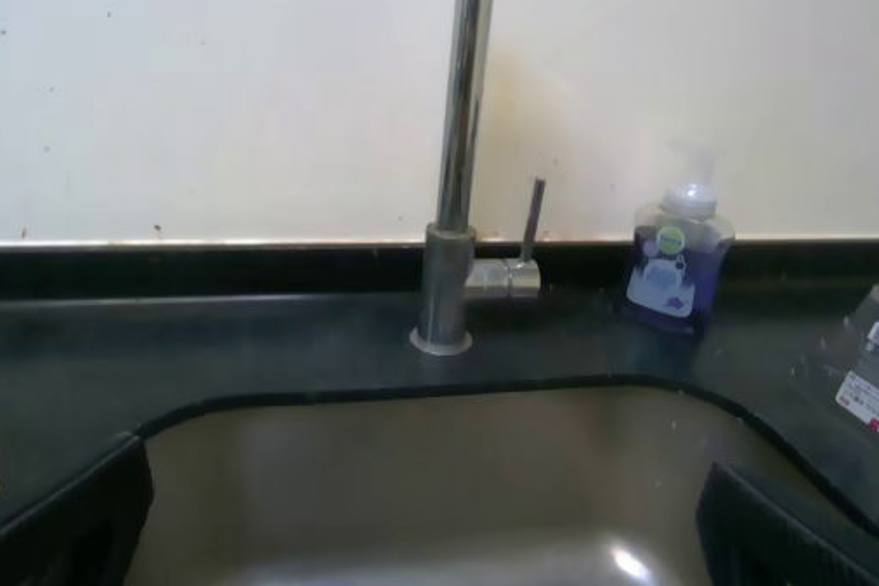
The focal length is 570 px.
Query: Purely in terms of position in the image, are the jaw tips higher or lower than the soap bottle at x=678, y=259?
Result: lower
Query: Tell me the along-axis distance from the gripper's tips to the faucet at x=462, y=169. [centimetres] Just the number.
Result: 31.6
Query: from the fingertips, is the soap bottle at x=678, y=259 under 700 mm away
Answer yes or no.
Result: yes
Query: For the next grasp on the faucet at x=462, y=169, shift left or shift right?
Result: right
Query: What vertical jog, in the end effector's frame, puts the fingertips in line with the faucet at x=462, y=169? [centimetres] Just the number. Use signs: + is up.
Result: -4.7
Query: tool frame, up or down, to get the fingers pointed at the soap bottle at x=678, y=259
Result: down
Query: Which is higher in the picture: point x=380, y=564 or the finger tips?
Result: the finger tips
